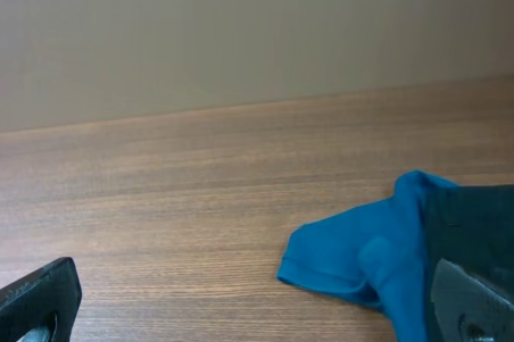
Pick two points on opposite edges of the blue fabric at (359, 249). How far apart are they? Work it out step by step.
Actual size ≈ 11.3 cm
Endpoints: (290, 238), (426, 261)
Size in pixels = √((426 - 290)² + (261 - 238)²) = 138 px
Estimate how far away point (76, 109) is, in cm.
65.5
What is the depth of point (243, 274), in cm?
32.2
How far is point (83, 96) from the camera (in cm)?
64.0
